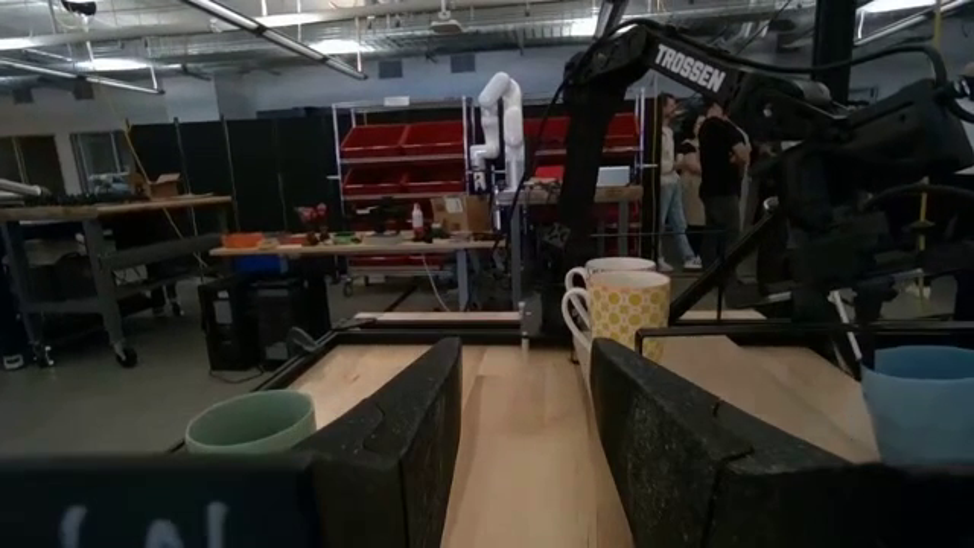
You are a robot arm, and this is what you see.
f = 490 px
[request] If the gripper and the green mug at (259, 423) were listed in the camera's left-to-right order, would the green mug at (259, 423) come last?
[reply] No.
[request] In the camera image, which one lacks the other on its right side: the yellow-patterned mug at (627, 296) or the green mug at (259, 423)?
[reply] The yellow-patterned mug.
[request] In the camera's view, which way, right or left, should the yellow-patterned mug at (627, 296) be pushed to move it toward the gripper?
[reply] Left.
